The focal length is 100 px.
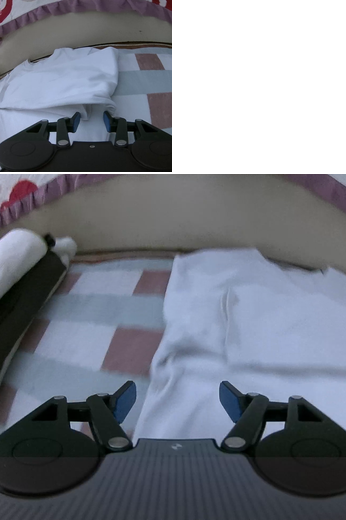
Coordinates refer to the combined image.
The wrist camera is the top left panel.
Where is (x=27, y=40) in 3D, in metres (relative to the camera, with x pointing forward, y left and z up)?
(0.293, 0.225, 0.176)

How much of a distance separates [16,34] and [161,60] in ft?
1.659

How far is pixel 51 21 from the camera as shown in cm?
24.1

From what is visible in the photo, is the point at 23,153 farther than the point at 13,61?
No

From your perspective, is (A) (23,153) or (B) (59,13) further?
(B) (59,13)

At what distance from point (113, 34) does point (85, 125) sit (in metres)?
0.275

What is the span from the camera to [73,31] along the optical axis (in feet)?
0.904

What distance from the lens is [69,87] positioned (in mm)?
182

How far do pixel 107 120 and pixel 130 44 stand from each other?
0.281m

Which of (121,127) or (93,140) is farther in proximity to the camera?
(93,140)

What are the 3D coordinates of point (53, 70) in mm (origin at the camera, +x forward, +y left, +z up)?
(247, 87, 41)

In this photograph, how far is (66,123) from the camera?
9.6cm

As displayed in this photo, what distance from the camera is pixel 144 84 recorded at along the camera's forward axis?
19.3 cm

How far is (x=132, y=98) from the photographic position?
18.3 cm

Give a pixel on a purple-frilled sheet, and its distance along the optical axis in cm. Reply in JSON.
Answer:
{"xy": [69, 9], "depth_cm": 21.1}

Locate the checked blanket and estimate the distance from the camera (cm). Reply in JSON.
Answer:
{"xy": [152, 79], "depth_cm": 19.4}

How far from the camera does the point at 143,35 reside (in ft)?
0.825

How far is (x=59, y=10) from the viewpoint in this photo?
211mm

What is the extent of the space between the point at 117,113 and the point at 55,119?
11.7 cm
